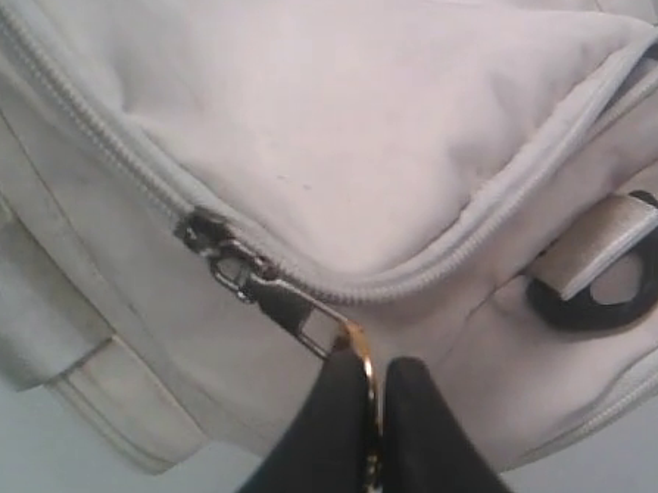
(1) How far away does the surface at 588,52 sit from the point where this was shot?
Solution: 20.6 cm
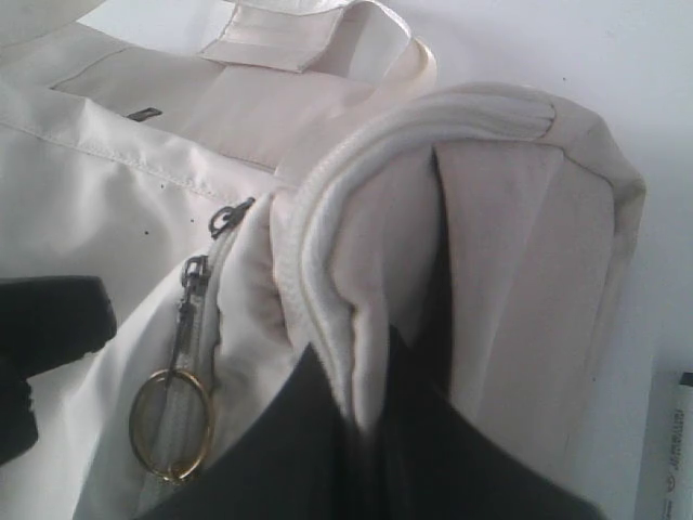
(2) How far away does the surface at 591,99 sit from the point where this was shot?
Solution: 29.0 cm
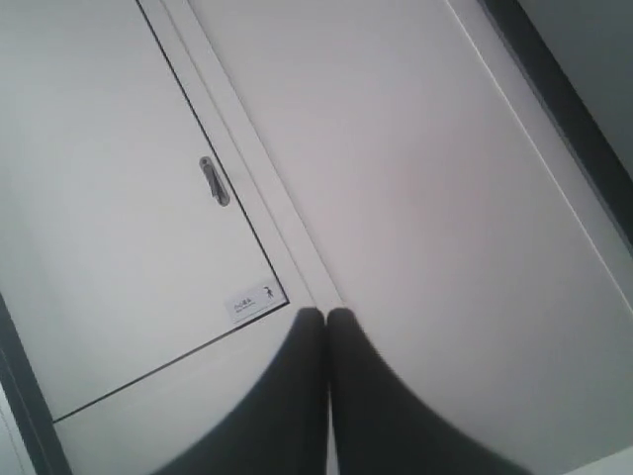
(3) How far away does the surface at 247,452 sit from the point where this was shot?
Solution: 6.1 cm
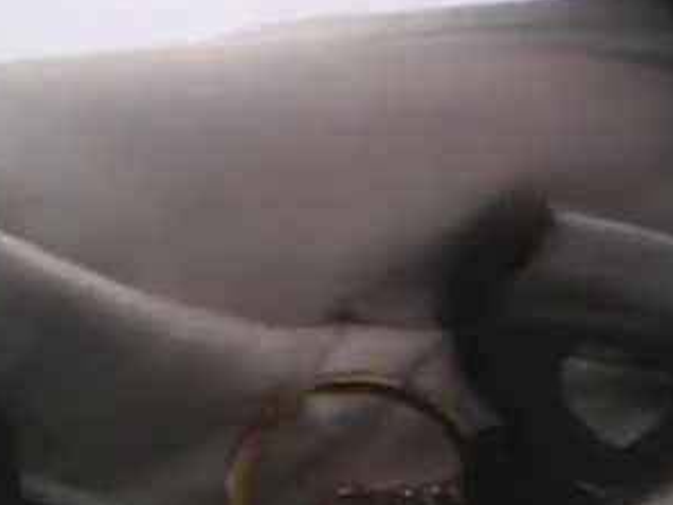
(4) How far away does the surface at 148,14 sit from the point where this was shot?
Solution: 31.3 cm
